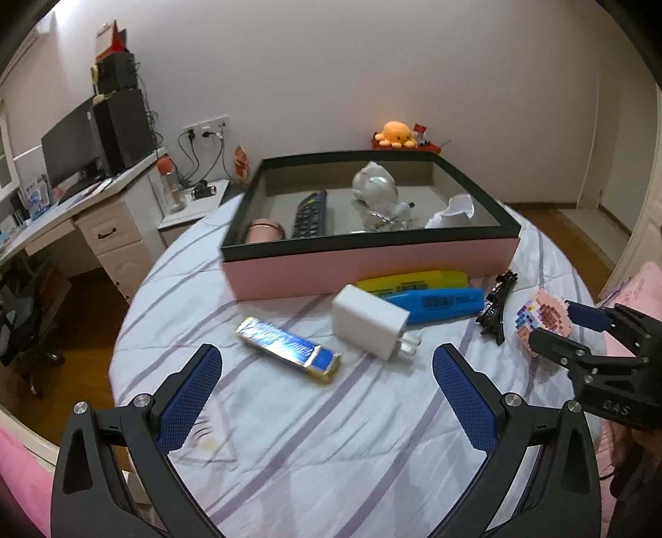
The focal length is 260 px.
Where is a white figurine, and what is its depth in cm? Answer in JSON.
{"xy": [375, 186], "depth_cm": 28.6}
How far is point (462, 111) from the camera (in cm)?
114.5
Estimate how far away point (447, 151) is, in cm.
131.2
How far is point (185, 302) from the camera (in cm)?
22.2
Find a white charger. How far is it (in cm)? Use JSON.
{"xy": [370, 321], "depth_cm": 16.0}
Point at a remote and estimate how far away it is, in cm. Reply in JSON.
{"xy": [310, 215], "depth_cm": 27.9}
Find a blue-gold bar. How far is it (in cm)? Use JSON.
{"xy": [290, 350], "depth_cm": 16.8}
